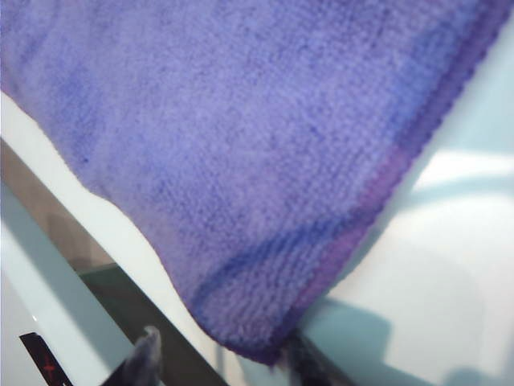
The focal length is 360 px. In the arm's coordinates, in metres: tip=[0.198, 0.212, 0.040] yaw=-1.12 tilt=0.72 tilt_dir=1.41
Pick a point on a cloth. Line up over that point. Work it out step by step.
Cloth: pixel (252, 129)
Spot straight below the gripper: (261, 312)
Offset right in the picture ≈ -0.002 m
Offset up in the picture ≈ 0.053 m
Picture right, in the arm's axes = (cos(yaw), sin(yaw)) = (cos(-1.12), sin(-1.12)) = (0.436, -0.900)
Picture up, in the arm's axes = (-sin(yaw), cos(yaw)) = (0.900, 0.436)
Move = offset right × picture right + offset up × picture up = -0.002 × (0.436, -0.900) + 0.053 × (0.900, 0.436) = (0.047, 0.025) m
New position = tip + move = (0.198, 0.212) + (0.047, 0.025) = (0.245, 0.237) m
Length of the move = √(0.047² + 0.025²) = 0.053 m
Lined up before the move (within 0.02 m)? 0.053 ≥ 0.02, so no
